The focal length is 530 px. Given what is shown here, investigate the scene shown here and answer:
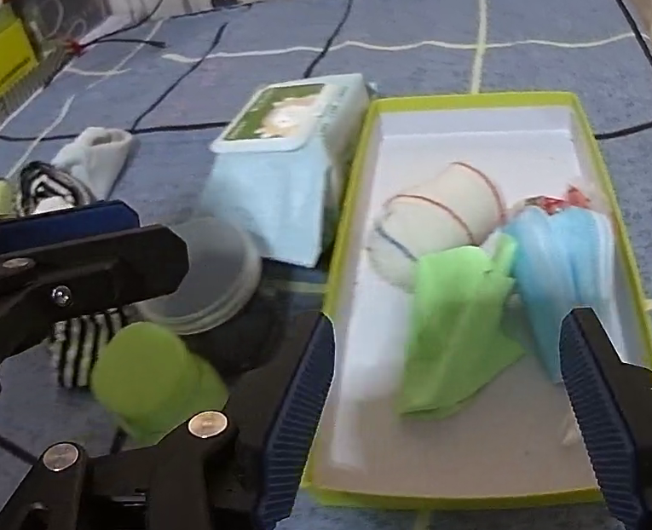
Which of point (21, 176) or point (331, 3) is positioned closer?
point (21, 176)

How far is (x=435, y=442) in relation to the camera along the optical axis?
0.23 m

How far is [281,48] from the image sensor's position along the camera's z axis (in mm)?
555

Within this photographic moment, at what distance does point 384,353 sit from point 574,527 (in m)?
0.13

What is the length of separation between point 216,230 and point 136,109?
12.86 inches

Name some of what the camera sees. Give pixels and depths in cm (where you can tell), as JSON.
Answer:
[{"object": "green cloth", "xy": [453, 338], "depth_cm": 24.3}, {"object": "clear plastic lid", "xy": [211, 267]}, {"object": "blue face mask", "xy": [564, 262], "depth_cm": 22.8}, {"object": "green-rimmed box", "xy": [625, 237]}, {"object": "rolled cream sock", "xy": [435, 216], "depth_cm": 26.7}]

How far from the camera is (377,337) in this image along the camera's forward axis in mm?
280

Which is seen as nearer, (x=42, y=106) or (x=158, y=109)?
(x=158, y=109)

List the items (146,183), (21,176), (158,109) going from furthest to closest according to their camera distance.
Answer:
(158,109), (146,183), (21,176)

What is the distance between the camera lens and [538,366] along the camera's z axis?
24.3 centimetres

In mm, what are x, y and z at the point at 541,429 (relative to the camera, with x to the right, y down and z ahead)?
(96, 80, 222)

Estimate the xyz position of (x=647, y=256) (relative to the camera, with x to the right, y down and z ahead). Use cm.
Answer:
(18.5, 0.0, 26.4)

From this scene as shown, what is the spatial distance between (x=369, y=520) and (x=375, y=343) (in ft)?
0.31

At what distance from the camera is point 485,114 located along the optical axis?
36.4cm

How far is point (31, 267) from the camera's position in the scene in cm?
11.1

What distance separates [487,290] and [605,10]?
1.397 feet

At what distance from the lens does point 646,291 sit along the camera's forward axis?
9.87 inches

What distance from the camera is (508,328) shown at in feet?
0.82
